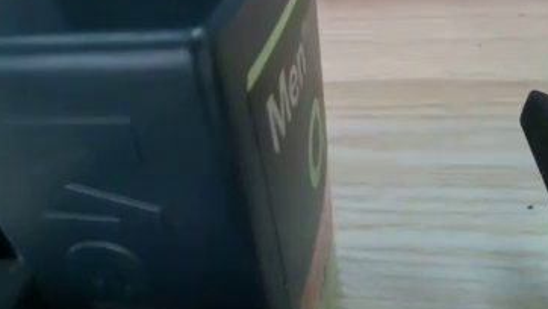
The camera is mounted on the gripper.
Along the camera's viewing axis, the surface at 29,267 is 6.6 cm out.
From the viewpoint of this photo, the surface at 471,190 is 15.7 cm away.
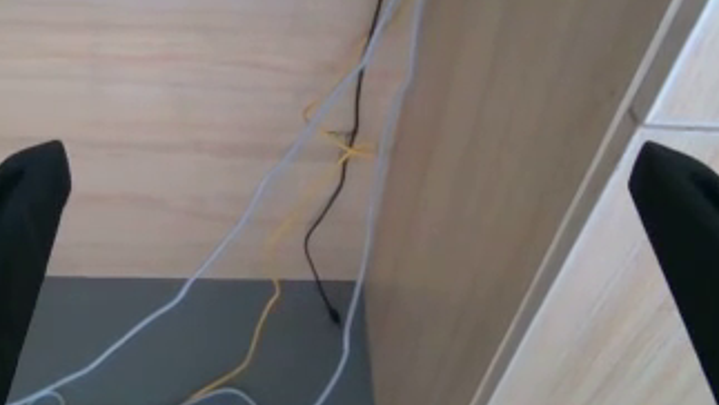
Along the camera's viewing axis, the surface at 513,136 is 61.1 cm out.
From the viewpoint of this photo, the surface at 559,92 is 52.6 cm away.
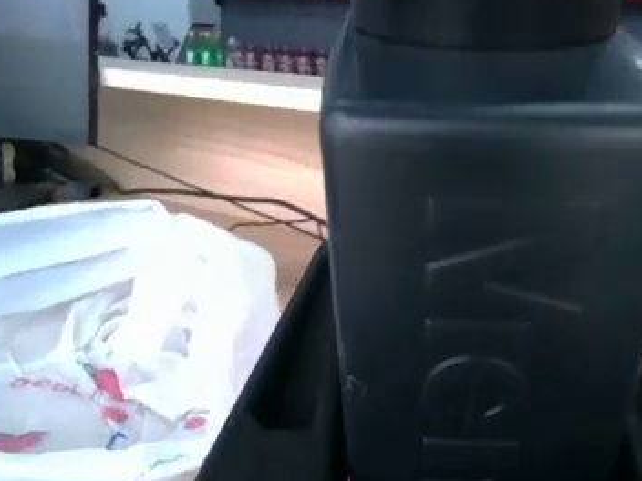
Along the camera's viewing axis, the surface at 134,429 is 37.3 cm out.
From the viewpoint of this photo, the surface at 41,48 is 68.2 cm away.
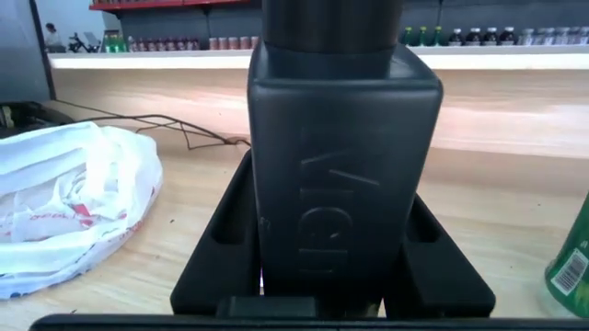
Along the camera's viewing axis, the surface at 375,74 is 5.6 cm out.
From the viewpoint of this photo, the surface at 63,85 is 75.7 cm away.
